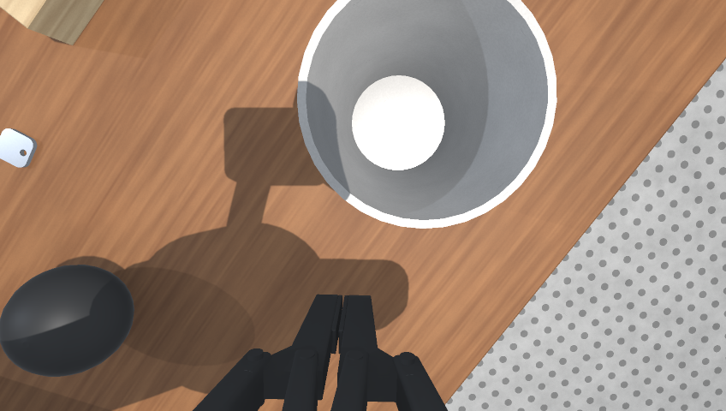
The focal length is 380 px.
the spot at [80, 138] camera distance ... 23.1 centimetres
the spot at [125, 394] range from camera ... 25.4 centimetres
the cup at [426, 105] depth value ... 22.6 centimetres
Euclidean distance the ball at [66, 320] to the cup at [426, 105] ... 22.2 centimetres
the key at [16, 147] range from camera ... 22.9 centimetres
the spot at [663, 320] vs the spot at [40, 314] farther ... The spot at [663, 320]
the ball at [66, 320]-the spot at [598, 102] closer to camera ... The ball at [66, 320]
